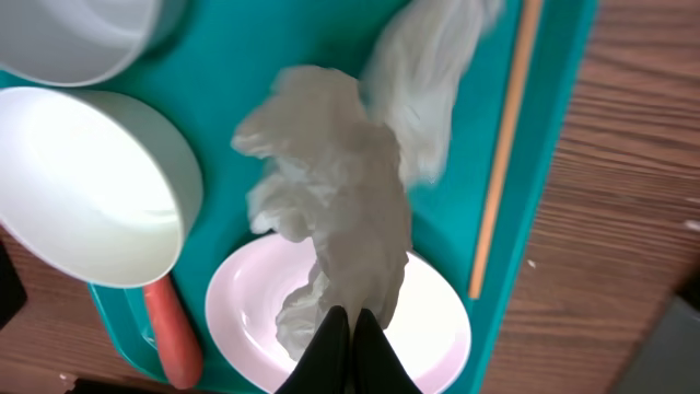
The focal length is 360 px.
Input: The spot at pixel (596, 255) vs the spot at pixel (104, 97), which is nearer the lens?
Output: The nearer one is the spot at pixel (104, 97).
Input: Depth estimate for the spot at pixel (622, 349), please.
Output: That's 254 mm.
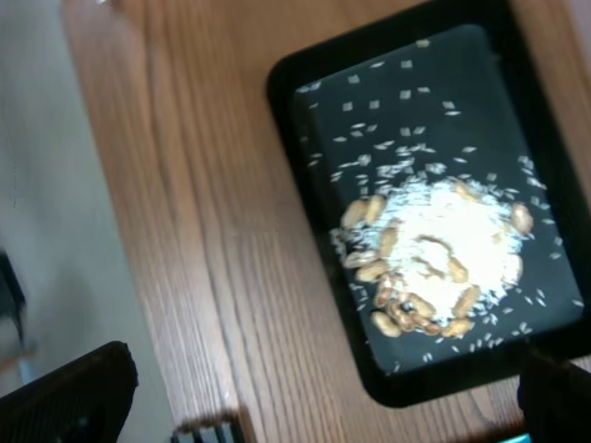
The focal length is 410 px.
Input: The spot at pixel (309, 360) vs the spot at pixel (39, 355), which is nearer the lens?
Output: The nearer one is the spot at pixel (309, 360).
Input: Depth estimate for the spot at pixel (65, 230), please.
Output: That's 1314 mm.
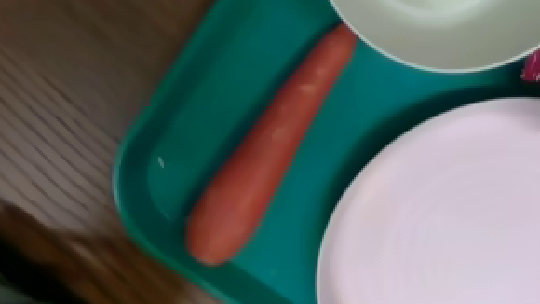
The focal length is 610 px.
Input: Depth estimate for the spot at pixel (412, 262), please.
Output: That's 324 mm.
